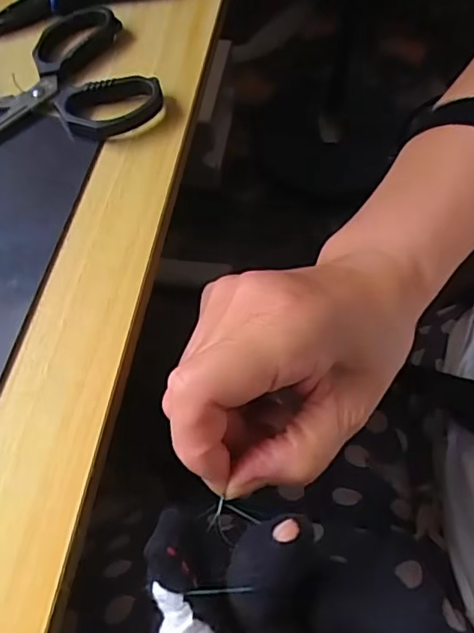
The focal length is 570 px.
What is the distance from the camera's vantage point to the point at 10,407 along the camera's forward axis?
0.215 m

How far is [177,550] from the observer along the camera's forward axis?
0.197 meters

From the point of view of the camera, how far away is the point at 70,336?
0.227 meters

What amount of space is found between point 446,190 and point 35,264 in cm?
19.8

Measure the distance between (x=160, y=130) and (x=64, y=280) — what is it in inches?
3.46

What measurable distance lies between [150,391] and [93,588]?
0.669 m

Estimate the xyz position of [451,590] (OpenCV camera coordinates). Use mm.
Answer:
(137, 176, 397)

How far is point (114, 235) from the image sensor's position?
0.801ft

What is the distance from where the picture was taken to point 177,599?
0.651 ft

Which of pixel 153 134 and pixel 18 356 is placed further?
pixel 153 134

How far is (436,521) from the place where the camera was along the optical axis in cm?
42.6

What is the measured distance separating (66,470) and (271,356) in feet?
0.279

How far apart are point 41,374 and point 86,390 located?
0.74 inches

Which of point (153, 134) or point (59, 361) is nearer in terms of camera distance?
point (59, 361)

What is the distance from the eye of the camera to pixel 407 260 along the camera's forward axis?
10.51 inches

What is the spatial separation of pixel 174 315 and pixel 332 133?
52.7 cm

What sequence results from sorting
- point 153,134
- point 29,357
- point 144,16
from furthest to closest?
point 144,16, point 153,134, point 29,357

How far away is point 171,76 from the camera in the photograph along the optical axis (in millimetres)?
283

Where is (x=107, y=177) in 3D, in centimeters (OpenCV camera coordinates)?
(-6.0, -6.4, 25.5)

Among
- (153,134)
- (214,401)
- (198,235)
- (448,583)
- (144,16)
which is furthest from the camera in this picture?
(198,235)

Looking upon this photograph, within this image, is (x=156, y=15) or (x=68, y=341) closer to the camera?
(x=68, y=341)

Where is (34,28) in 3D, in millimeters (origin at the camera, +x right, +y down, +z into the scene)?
(-108, -153, 289)

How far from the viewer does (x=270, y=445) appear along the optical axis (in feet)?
0.718
